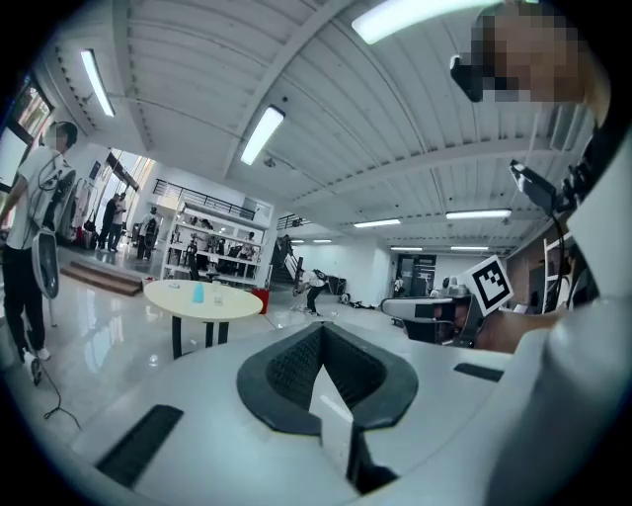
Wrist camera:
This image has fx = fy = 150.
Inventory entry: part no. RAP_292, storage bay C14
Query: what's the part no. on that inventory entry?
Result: The part number is RAP_292.
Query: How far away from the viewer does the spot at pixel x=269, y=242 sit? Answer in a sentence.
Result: The estimated depth of the spot at pixel x=269, y=242 from the camera is 3.49 metres.
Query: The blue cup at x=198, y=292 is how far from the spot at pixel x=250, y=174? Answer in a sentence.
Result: The direct distance between the spot at pixel x=250, y=174 and the blue cup at x=198, y=292 works out to 3.03 metres.
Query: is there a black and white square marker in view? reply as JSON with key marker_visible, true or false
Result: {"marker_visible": true}
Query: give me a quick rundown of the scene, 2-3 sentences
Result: A large indoor space with a shiny floor, a pale round table, and white shelving full of equipment behind it. Several people are standing around, including one at the left and one close to the camera at the upper right with a pixelated face. A dark, pointed loop-shaped part on a light base fills the lower foreground.
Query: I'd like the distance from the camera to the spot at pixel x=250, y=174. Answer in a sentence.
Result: The distance from the camera to the spot at pixel x=250, y=174 is 2.99 metres.
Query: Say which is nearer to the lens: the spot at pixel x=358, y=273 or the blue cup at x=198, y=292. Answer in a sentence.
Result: The nearer to the camera, of the spot at pixel x=358, y=273 and the blue cup at x=198, y=292, is the blue cup at x=198, y=292.
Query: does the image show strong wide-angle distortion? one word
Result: Yes
